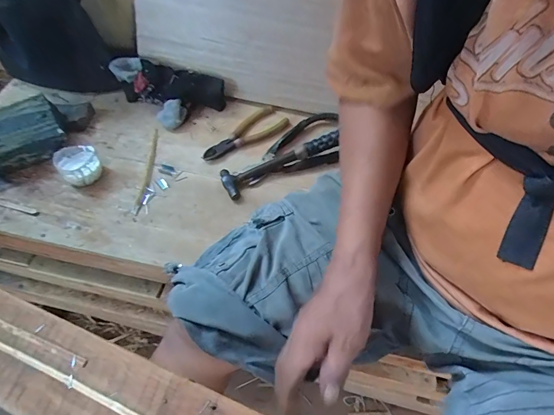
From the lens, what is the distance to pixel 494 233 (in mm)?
280

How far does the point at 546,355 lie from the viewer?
0.305 metres

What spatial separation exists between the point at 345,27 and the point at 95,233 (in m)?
0.422

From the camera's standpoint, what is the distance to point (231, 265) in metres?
0.400

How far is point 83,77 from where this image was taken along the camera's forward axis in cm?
65.3

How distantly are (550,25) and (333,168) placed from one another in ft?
1.354

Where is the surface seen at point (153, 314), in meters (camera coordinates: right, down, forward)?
(-0.197, 0.170, 0.563)

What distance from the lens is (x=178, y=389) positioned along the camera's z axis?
0.913 feet

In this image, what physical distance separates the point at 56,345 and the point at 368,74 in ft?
1.216

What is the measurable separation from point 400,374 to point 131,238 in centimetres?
44.6

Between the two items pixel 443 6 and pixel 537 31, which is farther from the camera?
pixel 443 6

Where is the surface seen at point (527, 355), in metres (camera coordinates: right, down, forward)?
(0.219, 0.130, 0.311)

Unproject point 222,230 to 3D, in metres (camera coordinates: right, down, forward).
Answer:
(-0.081, 0.035, 0.525)

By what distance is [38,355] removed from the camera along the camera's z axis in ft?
1.009

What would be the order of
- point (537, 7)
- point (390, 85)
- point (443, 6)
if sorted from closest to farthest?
point (537, 7), point (443, 6), point (390, 85)

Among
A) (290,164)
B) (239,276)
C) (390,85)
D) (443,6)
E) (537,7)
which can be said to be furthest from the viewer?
(290,164)

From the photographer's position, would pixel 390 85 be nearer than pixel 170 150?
Yes

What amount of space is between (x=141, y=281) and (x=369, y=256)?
367 mm

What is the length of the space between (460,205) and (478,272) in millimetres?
58

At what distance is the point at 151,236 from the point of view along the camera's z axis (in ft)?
1.653

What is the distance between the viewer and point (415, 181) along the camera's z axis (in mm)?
351

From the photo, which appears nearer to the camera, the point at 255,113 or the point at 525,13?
the point at 525,13

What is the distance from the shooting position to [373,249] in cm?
31.6
